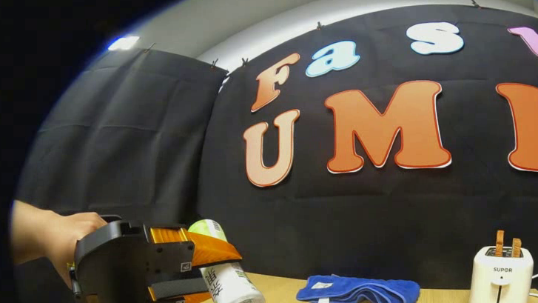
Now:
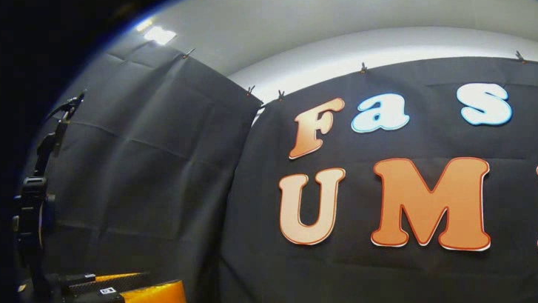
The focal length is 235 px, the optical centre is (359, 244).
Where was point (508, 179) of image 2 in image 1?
[465, 98]
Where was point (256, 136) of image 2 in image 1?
[222, 100]
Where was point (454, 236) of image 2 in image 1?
[411, 155]
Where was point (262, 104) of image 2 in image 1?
[227, 73]
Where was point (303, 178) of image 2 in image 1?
[263, 126]
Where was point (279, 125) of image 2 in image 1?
[242, 87]
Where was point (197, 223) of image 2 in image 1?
[172, 187]
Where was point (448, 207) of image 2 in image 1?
[400, 126]
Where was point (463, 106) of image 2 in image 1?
[413, 41]
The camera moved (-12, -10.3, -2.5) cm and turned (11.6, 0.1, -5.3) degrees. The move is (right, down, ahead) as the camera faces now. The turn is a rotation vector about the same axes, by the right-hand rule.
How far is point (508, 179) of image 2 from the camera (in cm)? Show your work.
Match in image 1: (465, 98)
Lens distortion: too large to triangulate
Depth by eye ≈ 57.4 cm
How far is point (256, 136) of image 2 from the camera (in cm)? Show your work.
Match in image 1: (222, 100)
Lens distortion: too large to triangulate
Depth by eye ≈ 118.7 cm
